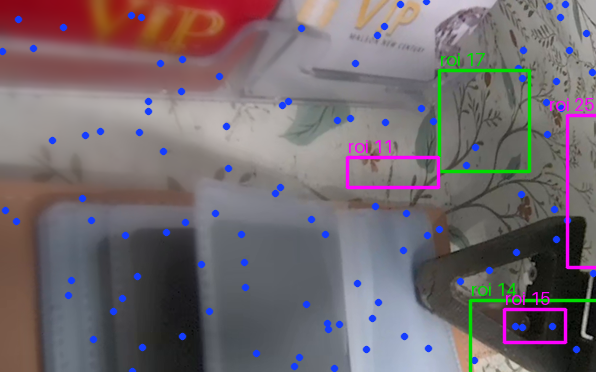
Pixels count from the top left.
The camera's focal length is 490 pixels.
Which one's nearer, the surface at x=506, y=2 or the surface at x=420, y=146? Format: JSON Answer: {"answer": "surface at x=420, y=146"}
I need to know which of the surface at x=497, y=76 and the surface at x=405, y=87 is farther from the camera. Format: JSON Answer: {"answer": "surface at x=497, y=76"}
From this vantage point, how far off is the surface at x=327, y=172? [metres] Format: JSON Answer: {"answer_m": 0.165}
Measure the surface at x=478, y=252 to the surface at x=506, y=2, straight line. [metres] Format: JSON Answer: {"answer_m": 0.176}
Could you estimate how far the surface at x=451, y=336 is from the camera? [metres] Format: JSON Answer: {"answer_m": 0.178}
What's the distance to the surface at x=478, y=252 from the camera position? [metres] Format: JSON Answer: {"answer_m": 0.176}
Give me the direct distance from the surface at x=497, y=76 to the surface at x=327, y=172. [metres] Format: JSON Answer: {"answer_m": 0.149}
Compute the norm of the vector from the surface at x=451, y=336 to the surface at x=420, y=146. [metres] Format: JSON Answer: {"answer_m": 0.074}
